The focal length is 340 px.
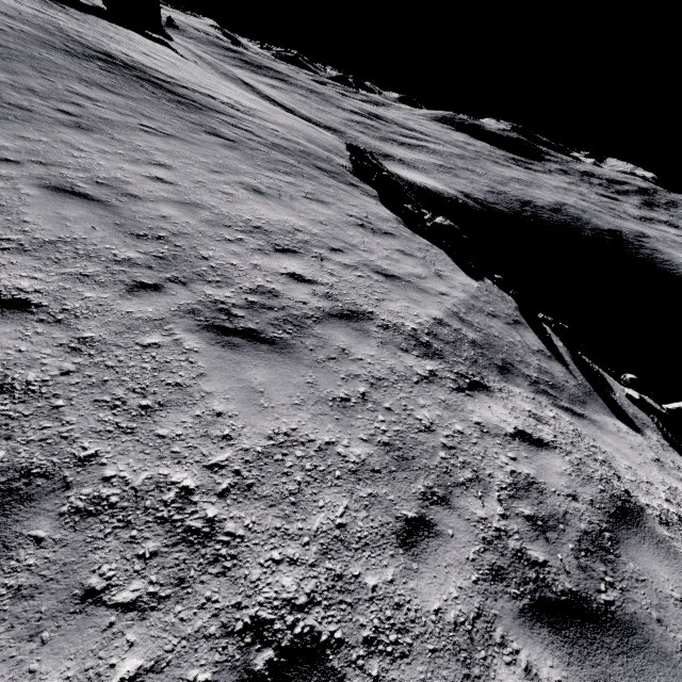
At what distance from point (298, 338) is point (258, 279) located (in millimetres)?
1440

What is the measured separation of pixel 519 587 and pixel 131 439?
11.1ft

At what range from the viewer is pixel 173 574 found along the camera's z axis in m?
2.18

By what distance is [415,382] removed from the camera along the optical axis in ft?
14.7

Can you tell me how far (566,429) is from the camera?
17.1ft

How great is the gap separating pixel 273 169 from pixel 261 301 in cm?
765

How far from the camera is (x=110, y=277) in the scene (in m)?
4.27

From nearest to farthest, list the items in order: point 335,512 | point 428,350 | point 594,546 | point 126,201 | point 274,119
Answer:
point 335,512, point 594,546, point 428,350, point 126,201, point 274,119

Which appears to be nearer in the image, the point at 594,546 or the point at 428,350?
the point at 594,546

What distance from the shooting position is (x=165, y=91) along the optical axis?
14539mm

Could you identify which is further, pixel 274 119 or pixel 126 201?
pixel 274 119

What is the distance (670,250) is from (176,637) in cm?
10219

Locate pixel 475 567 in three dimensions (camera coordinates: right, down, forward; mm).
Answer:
(1113, 1869, 2814)

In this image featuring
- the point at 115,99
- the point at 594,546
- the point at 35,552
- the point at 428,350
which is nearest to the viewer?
the point at 35,552

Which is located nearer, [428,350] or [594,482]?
[594,482]

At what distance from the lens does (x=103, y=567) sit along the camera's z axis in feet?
6.90

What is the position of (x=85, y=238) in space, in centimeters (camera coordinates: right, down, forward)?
(-356, -144, 476)

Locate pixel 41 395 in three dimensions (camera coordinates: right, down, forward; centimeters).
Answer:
(-248, 45, 282)

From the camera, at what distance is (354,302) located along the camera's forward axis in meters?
5.71

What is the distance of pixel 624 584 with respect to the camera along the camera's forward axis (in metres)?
3.11

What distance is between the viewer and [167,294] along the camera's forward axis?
434cm

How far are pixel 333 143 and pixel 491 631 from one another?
77.7 ft

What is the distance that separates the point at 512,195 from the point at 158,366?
91299 millimetres
